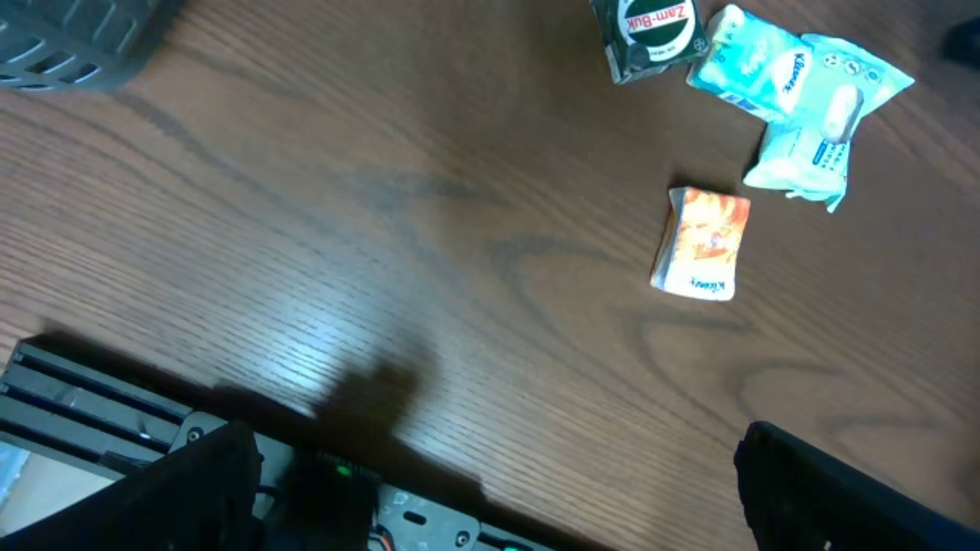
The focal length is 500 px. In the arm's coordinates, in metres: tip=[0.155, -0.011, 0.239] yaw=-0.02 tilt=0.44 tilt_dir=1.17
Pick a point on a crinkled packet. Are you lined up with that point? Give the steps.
Crinkled packet: pixel (709, 215)
Spot straight below the gripper: (429, 306)
Offset right in the image: about 0.187 m
Offset up in the image: about 0.065 m
Image right, in the arm's axes = (cos(yaw), sin(yaw)) = (cos(-0.02), sin(-0.02)) = (1.000, -0.020)
Image up, in the arm's axes = (-sin(yaw), cos(yaw)) = (0.020, 1.000)
Move = offset right * image right + offset up * image up = 0.187 * (1.000, -0.020) + 0.065 * (0.020, 1.000) = (0.188, 0.061) m
Goal = tip + move = (0.155, -0.011) + (0.188, 0.061) = (0.343, 0.050) m
Length of the move = sqrt(0.188^2 + 0.061^2) = 0.198 m
Lined up (within 0.02 m)? 0.198 >= 0.02, so no
